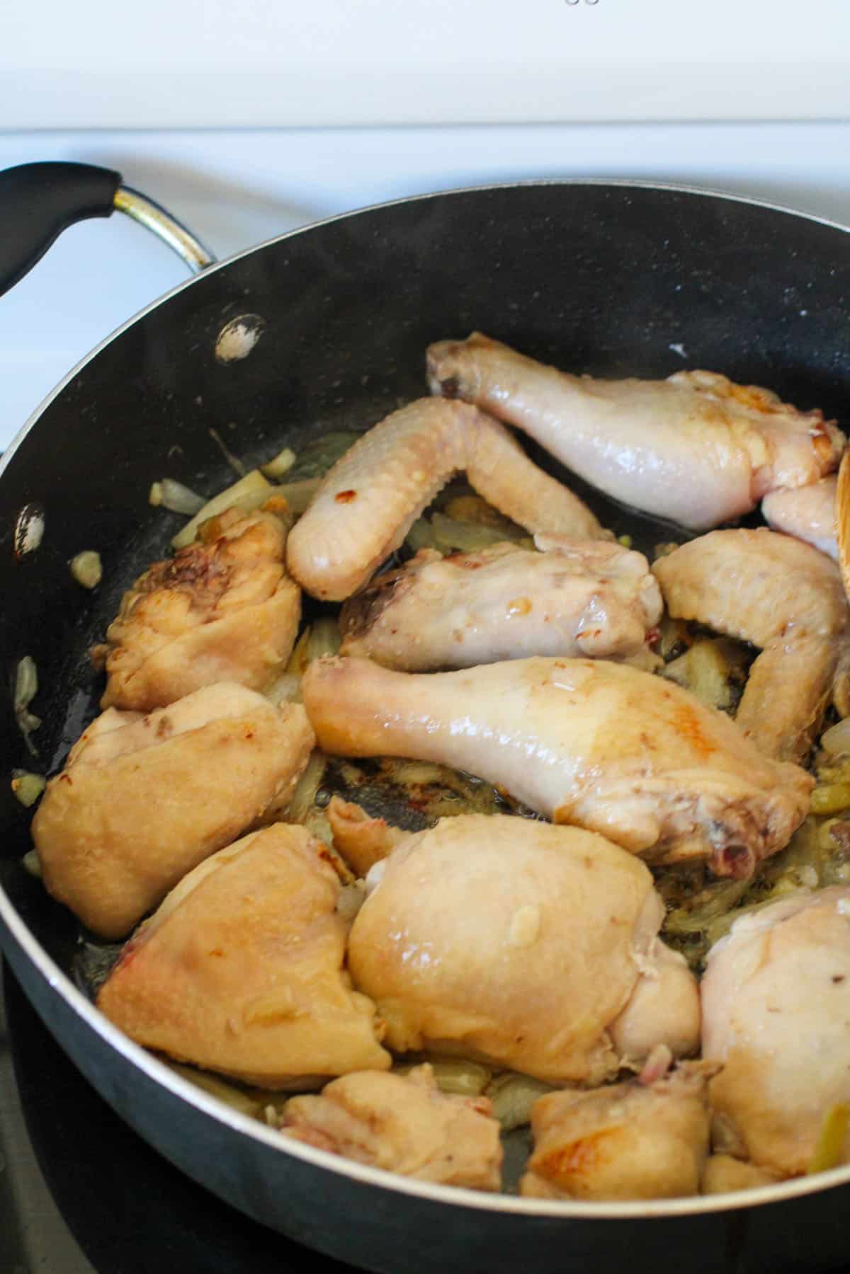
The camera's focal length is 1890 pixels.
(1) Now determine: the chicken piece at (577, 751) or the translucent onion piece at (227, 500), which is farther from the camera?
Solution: the translucent onion piece
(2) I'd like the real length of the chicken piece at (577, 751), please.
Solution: 12.0 cm
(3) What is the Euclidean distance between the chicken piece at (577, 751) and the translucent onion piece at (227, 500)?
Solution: 14.1 cm
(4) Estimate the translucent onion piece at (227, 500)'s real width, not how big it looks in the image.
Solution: 0.8 cm
